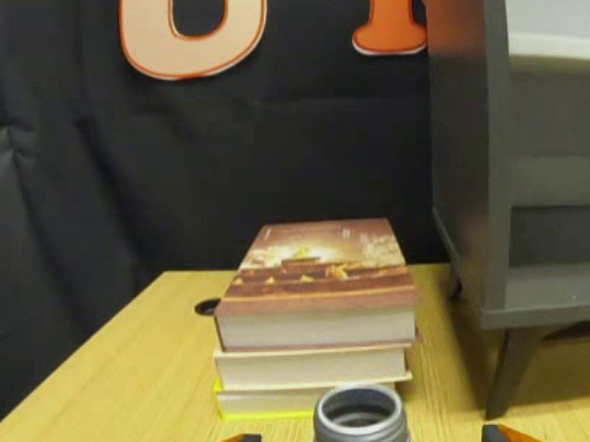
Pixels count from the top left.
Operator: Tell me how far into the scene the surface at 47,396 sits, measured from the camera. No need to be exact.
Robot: about 17 in
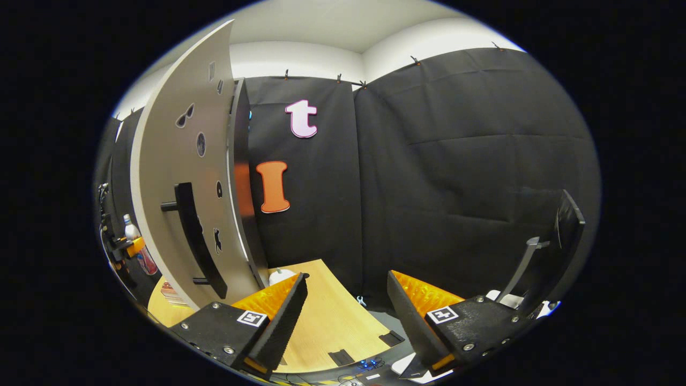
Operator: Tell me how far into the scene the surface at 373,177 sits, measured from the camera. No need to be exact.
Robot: about 42 in
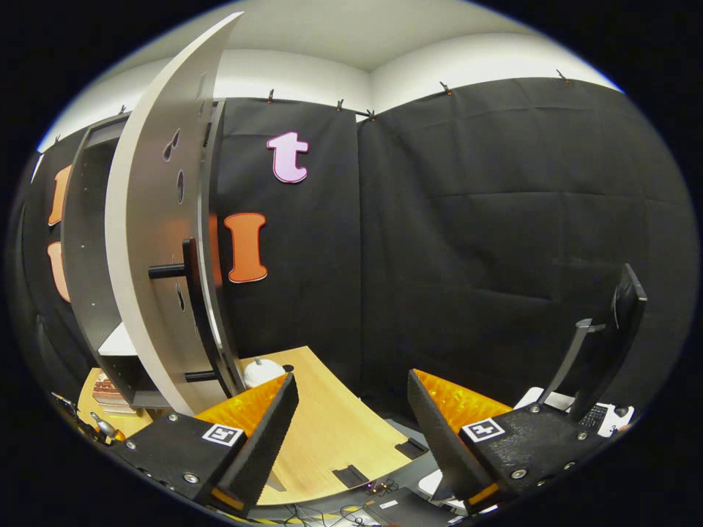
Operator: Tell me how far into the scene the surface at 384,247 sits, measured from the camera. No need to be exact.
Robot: about 43 in
